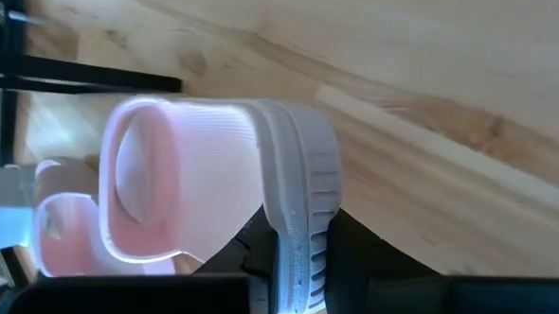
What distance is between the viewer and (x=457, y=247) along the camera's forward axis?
0.448ft

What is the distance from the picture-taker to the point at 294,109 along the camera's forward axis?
9.7 cm

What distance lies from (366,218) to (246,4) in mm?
154

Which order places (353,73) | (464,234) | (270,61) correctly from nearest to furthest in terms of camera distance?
1. (464,234)
2. (353,73)
3. (270,61)

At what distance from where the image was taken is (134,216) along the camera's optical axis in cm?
17.2

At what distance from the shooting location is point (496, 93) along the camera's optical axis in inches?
5.02

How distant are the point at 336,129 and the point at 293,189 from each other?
9.2cm

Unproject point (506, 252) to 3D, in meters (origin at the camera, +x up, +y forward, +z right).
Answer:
(-0.040, 0.127, 0.094)

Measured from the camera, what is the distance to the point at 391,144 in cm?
15.2

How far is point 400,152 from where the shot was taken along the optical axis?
0.493ft

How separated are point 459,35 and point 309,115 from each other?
0.292 ft

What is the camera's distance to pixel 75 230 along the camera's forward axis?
28.9 cm

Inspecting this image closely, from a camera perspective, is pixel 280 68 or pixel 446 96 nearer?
pixel 446 96

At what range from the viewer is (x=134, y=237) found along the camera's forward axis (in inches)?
6.47

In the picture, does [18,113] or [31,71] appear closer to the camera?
[31,71]

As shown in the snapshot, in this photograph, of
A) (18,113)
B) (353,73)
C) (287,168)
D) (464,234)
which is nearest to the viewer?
(287,168)

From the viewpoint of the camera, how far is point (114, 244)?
157 millimetres

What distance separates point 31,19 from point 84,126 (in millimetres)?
222

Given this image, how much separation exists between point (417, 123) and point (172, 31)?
0.202 m

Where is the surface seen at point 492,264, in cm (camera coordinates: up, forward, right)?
(-4.6, 12.9, 9.0)

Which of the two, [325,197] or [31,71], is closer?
[325,197]

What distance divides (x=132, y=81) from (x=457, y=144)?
20.5 cm

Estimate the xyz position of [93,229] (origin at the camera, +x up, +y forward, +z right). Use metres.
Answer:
(-0.069, 0.287, -0.178)
